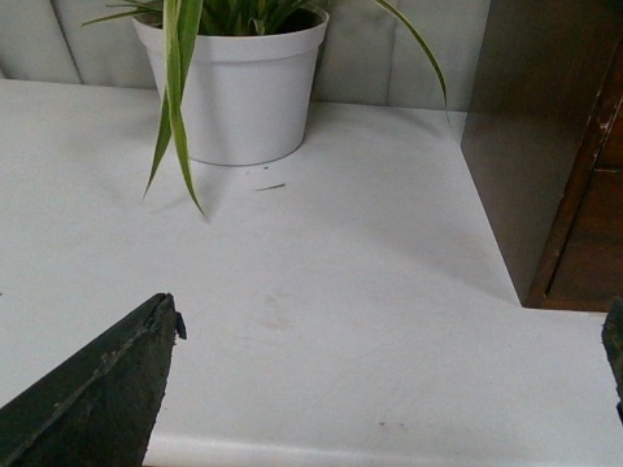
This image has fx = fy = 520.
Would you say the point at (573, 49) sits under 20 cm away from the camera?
no

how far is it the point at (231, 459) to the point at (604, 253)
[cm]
It comes to 25.5 cm.

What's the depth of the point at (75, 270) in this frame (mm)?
386 mm, roughly.

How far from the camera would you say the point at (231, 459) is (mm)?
Somewhere near 274 mm.

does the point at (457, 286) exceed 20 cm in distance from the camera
yes

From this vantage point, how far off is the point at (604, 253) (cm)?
I'd say 32.0 cm.

